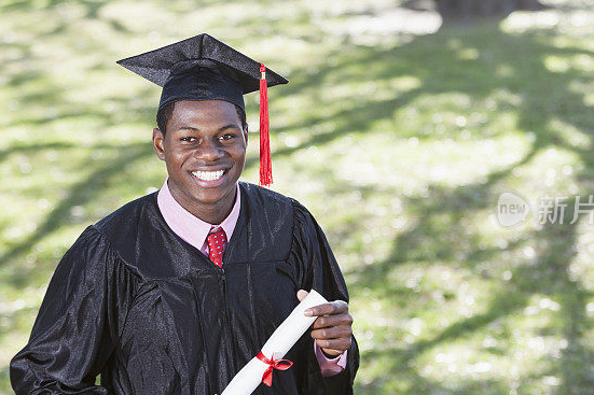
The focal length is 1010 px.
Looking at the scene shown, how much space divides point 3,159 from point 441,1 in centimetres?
789

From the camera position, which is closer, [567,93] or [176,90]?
[176,90]

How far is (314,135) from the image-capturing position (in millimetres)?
10609

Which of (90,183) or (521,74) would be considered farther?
(521,74)

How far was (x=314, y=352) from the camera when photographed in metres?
3.22

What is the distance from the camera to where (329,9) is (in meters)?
16.2

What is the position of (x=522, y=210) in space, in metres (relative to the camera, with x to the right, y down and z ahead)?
(1.91, 0.11, 8.54)

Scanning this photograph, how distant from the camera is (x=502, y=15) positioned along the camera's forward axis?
49.2ft

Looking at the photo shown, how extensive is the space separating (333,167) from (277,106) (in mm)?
2175

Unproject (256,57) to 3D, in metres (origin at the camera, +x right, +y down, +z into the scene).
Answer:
(-0.55, -1.87, 13.49)

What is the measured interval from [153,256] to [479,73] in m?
9.79

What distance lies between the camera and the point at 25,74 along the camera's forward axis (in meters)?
13.6

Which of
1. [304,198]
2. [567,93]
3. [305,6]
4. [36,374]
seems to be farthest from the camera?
[305,6]

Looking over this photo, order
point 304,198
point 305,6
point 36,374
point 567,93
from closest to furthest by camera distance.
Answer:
point 36,374
point 304,198
point 567,93
point 305,6

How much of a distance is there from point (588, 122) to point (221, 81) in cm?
803

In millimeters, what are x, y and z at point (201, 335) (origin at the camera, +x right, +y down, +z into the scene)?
(-280, 402, 2939)

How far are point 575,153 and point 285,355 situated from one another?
7183mm

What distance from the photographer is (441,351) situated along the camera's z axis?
258 inches

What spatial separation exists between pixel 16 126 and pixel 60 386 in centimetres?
899

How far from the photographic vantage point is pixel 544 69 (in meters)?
12.2

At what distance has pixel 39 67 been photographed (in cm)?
1396

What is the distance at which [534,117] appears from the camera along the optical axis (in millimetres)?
10569

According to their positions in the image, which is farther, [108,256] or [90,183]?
[90,183]
